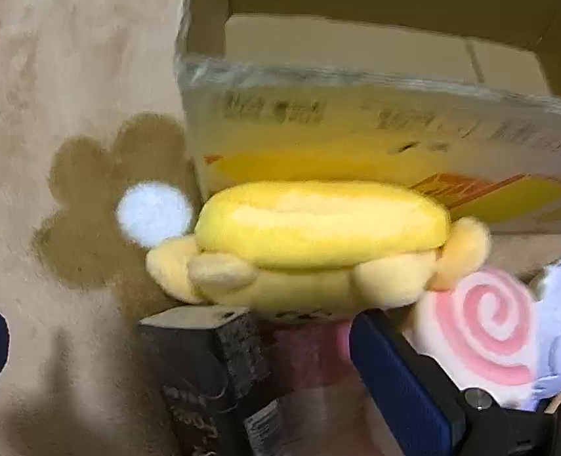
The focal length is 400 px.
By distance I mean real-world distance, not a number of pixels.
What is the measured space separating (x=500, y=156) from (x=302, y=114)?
0.072 metres

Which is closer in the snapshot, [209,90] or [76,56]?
[209,90]

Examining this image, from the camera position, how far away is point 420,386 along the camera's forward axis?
0.082m

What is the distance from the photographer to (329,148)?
0.383 feet

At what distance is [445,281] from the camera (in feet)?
0.422

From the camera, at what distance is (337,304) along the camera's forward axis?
12.3cm

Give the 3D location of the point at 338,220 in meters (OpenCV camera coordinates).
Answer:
(0.017, -0.002, 0.114)

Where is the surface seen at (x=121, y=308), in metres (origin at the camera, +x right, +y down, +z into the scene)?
(-0.069, 0.036, 0.166)

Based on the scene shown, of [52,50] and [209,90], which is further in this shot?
[52,50]

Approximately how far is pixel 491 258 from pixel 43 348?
0.224 m

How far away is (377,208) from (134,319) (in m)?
0.112

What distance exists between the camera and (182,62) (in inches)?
3.35

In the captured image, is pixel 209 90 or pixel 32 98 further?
pixel 32 98

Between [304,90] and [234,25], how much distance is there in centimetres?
16.5

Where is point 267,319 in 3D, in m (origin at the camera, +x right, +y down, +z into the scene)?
(-0.004, 0.031, 0.136)

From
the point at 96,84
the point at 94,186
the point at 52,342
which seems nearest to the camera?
the point at 52,342

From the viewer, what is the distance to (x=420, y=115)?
0.100 metres

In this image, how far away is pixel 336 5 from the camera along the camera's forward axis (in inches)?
8.79

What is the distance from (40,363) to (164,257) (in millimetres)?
81

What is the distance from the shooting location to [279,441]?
4.87 inches

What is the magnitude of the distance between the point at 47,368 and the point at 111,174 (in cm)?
9.9

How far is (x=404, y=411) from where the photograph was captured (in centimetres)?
8.6

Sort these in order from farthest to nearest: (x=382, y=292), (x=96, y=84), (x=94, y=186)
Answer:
1. (x=96, y=84)
2. (x=94, y=186)
3. (x=382, y=292)
